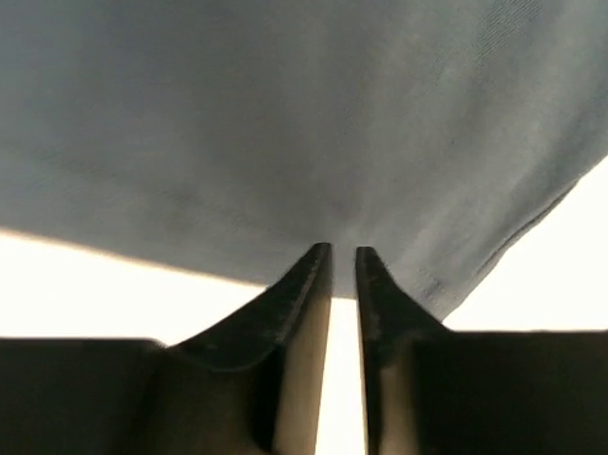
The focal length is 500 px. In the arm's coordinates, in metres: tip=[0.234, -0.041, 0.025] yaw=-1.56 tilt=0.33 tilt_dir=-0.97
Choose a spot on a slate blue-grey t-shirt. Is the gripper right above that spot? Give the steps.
Slate blue-grey t-shirt: pixel (342, 51)
Going straight down, the gripper lands at: (336, 235)
Offset right in the image ≈ 0.003 m
Offset up in the image ≈ 0.061 m
Image right, in the arm's axes = (cos(yaw), sin(yaw)) = (cos(-1.56), sin(-1.56)) = (0.011, -1.000)
Image up, in the arm's axes = (-sin(yaw), cos(yaw)) = (1.000, 0.011)
Move = offset right × image right + offset up × image up = 0.003 × (0.011, -1.000) + 0.061 × (1.000, 0.011) = (0.061, -0.002) m
Target = tip + move = (0.234, -0.041) + (0.061, -0.002) = (0.295, -0.043) m
Length of the move = √(0.061² + (-0.002)²) = 0.061 m
Lined up (within 0.02 m)? 0.061 ≥ 0.02, so no
